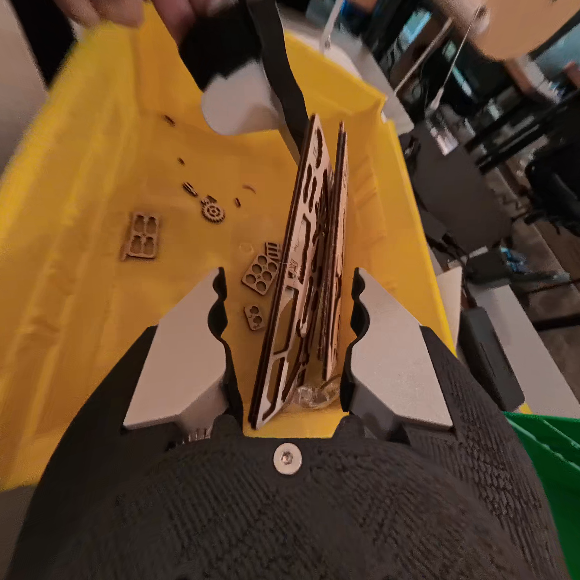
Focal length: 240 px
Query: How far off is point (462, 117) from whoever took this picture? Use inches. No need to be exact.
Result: 69 inches
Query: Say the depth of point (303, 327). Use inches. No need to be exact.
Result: 6 inches
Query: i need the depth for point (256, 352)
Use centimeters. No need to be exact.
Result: 20 centimeters
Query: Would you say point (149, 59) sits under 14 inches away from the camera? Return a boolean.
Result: true
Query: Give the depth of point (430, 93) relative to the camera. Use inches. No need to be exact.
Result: 70 inches
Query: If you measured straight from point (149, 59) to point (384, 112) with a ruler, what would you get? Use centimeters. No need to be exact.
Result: 42 centimeters
